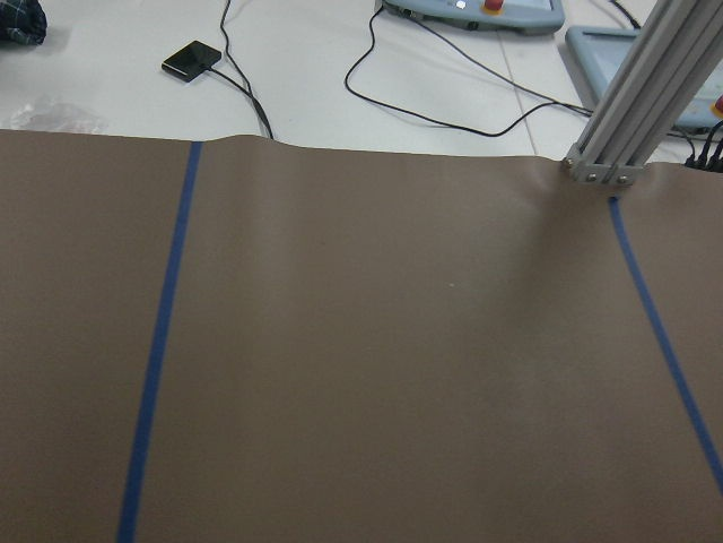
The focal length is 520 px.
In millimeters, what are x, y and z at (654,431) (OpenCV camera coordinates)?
(215, 116, 383)

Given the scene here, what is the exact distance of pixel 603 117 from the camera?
0.472m

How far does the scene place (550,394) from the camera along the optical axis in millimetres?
391

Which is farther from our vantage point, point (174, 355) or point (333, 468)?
point (174, 355)

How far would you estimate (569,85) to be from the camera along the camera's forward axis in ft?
2.602

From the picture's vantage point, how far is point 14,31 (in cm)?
68.8

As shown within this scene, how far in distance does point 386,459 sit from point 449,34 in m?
0.714

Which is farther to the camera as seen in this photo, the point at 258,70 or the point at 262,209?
the point at 258,70

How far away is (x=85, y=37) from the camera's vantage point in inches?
29.01

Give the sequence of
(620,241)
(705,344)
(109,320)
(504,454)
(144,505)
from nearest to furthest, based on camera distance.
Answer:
(144,505)
(504,454)
(109,320)
(705,344)
(620,241)

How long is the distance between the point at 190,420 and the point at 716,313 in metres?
0.435

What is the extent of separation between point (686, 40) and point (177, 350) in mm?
445

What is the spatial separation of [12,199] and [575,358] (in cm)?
47.9

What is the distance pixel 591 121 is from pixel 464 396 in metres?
0.287

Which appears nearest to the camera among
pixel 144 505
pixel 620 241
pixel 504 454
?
pixel 144 505

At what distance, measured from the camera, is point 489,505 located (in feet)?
1.127

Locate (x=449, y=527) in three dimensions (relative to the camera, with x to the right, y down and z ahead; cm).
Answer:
(5.6, 16.1, 33.3)

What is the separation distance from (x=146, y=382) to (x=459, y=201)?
30.6 centimetres

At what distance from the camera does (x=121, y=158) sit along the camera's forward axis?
47.6 centimetres

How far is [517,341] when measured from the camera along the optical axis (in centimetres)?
41.4

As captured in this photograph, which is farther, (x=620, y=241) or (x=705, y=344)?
(x=620, y=241)

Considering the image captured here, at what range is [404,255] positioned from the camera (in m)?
0.449

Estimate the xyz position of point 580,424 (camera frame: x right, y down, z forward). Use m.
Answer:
(0.159, 0.110, 0.380)
